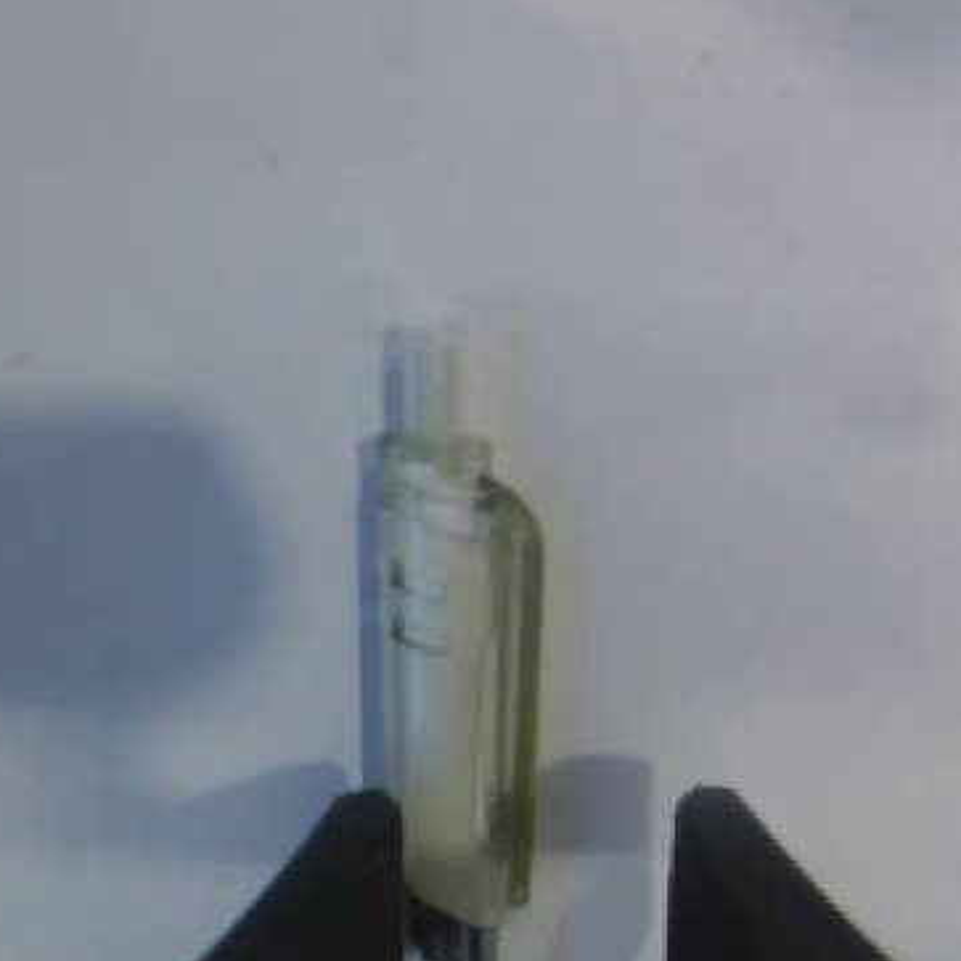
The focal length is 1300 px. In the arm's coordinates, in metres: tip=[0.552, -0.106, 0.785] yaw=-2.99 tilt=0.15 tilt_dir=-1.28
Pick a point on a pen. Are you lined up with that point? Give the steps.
Pen: pixel (448, 692)
Where the gripper would land: (537, 844)
Gap right in the image: about -0.008 m
Gap up in the image: about 0.017 m
Image right, in the arm's axes = (cos(yaw), sin(yaw)) = (cos(-2.99), sin(-2.99)) = (-0.989, -0.151)
Image up, in the arm's axes = (-sin(yaw), cos(yaw)) = (0.151, -0.989)
Move = gap right * image right + gap up * image up = -0.008 * (-0.989, -0.151) + 0.017 * (0.151, -0.989) = (0.010, -0.016) m
Target = tip + move = (0.552, -0.106) + (0.010, -0.016) = (0.562, -0.122) m
Length of the move = sqrt(0.010^2 + (-0.016)^2) = 0.019 m
Lined up (within 0.02 m)? 0.019 < 0.02, so yes
